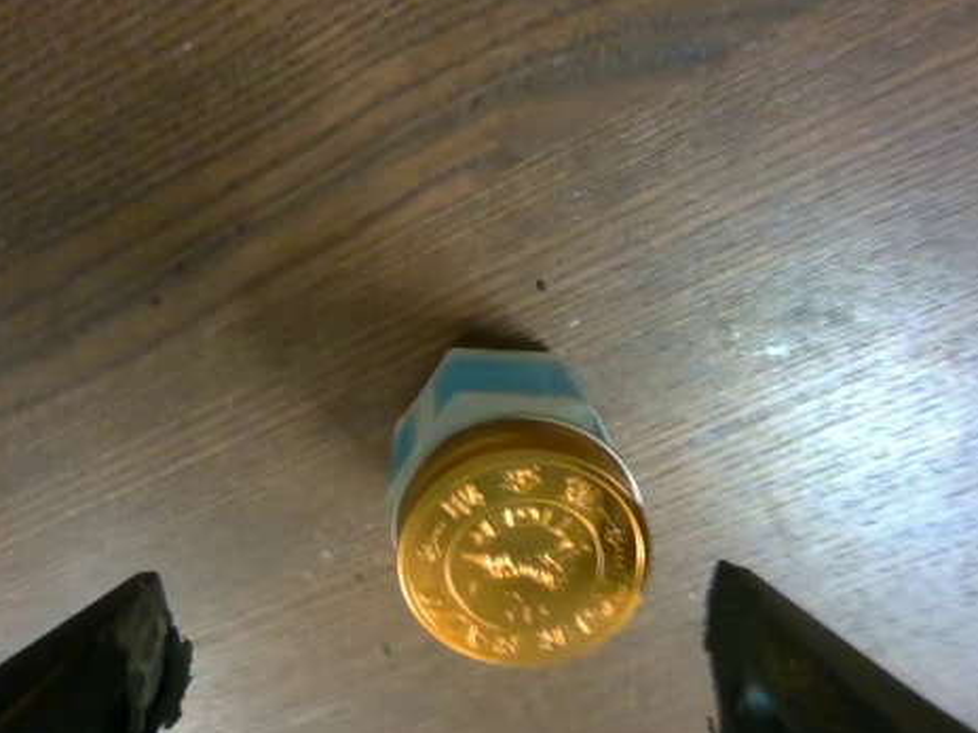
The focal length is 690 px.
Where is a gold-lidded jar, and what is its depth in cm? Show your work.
Position in the image: (514, 491)
Edges: (391, 506), (641, 506)
Size in the image = 641 - 391 = 250 px
True size ≈ 3.7 cm
Distance from the camera = focal length * true size / size in the image = 690 * 3.7 / 250 = 10.2 cm
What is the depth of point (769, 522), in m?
0.157
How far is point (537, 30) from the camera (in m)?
0.126
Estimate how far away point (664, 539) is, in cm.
15.9
